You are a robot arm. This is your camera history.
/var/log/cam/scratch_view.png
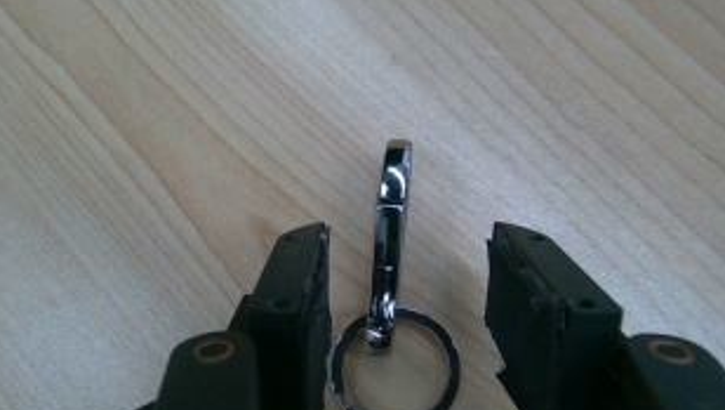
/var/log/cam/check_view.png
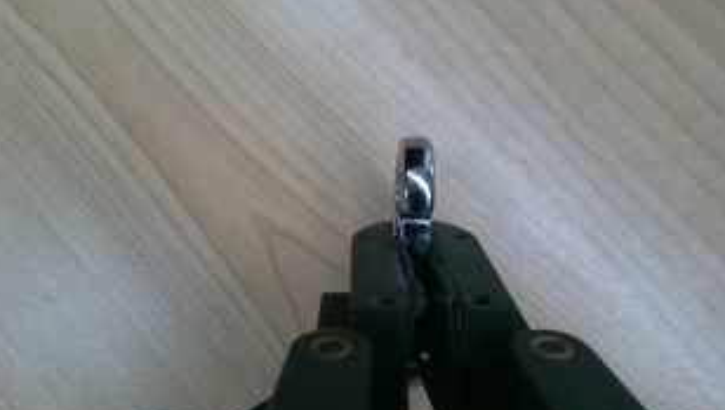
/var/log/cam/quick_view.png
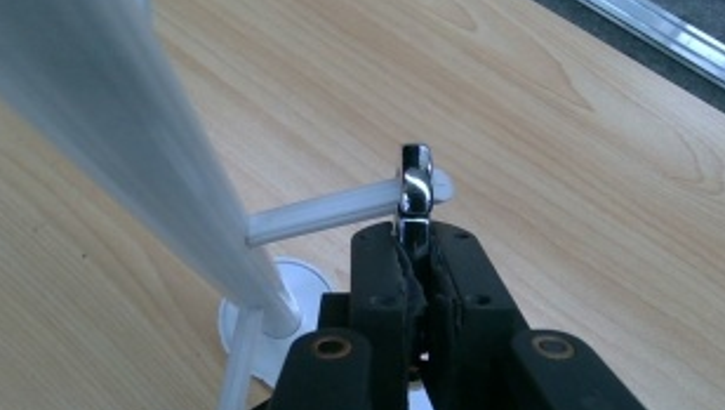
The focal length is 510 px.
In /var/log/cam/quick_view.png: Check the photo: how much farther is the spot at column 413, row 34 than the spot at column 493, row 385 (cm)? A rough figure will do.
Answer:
24
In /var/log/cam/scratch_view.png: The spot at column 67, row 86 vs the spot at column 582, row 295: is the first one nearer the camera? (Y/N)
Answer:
N
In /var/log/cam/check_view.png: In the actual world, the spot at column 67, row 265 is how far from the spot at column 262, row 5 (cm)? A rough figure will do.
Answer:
8
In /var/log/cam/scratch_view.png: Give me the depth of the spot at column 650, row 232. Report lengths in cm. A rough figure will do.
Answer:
12
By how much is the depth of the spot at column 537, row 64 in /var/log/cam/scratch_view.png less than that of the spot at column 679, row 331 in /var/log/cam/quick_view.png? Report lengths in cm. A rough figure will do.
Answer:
11
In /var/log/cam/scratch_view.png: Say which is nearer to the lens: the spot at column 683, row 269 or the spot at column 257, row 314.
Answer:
spot at column 257, row 314
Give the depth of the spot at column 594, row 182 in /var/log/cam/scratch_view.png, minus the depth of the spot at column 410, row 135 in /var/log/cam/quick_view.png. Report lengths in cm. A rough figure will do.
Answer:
-16
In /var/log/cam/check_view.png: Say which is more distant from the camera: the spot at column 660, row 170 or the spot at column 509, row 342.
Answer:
spot at column 660, row 170
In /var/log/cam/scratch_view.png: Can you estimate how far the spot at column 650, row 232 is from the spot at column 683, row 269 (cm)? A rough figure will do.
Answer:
1
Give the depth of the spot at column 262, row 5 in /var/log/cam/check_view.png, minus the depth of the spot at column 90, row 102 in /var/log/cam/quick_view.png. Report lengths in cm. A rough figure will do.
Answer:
7
